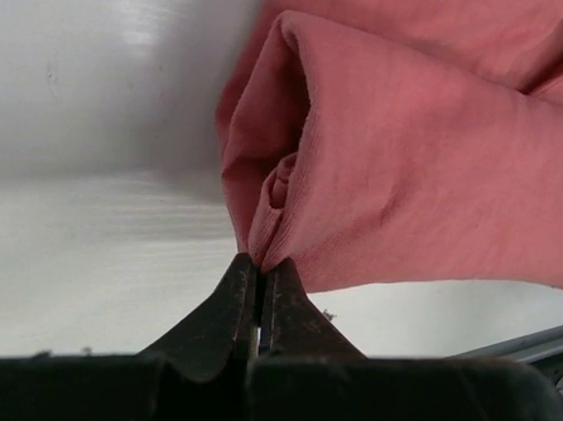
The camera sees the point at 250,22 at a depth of 16 cm.
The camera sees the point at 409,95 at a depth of 16 cm.
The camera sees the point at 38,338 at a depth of 19 cm.
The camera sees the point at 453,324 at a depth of 35 cm.
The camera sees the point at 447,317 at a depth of 34 cm.
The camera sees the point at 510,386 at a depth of 3 cm.
